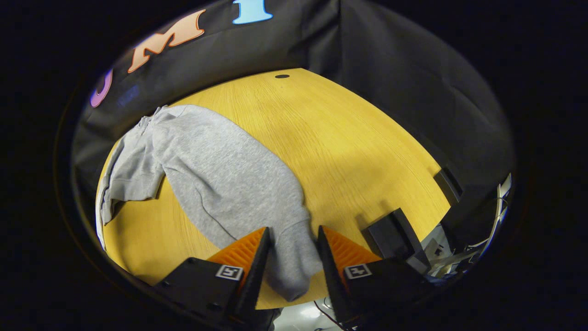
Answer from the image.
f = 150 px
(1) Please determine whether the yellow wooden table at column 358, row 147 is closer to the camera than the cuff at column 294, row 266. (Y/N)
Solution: N
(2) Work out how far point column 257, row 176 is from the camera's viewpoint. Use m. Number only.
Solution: 0.191
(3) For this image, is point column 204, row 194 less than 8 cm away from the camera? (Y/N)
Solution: N
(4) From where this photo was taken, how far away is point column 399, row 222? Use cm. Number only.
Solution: 13.0
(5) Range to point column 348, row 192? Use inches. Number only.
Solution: 7.0
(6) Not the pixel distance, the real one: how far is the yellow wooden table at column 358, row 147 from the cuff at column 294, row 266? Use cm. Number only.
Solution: 21.2
